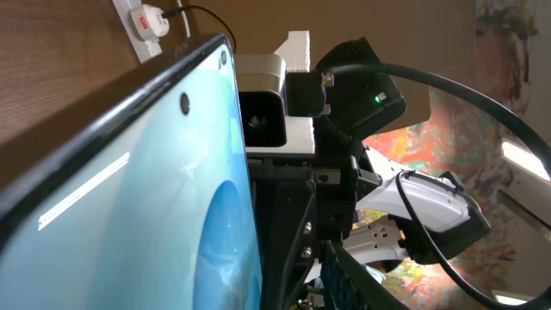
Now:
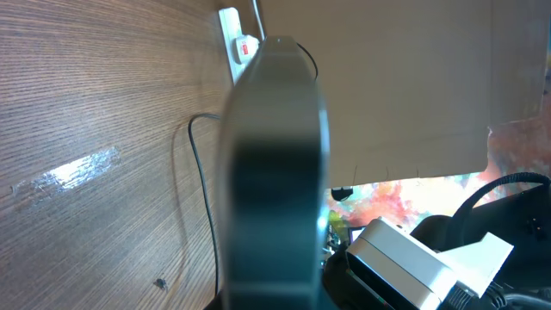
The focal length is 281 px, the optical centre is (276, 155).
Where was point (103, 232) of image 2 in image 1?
out of view
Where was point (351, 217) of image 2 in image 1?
hidden
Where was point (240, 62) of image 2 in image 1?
[142, 39]
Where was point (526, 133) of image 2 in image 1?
[469, 75]
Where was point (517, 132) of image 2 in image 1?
[462, 74]
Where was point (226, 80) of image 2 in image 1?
[129, 61]
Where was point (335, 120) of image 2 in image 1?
hidden
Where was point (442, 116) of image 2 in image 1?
hidden
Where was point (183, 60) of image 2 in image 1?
[47, 47]
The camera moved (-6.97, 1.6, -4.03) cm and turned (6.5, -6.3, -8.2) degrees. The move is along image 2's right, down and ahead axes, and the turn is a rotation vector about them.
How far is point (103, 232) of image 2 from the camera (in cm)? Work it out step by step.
In image 1: out of view, so can't triangulate
Estimated depth ≈ 21.9 cm
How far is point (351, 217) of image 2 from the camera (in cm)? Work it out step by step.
In image 1: hidden, so can't triangulate
Estimated depth ≈ 213.1 cm
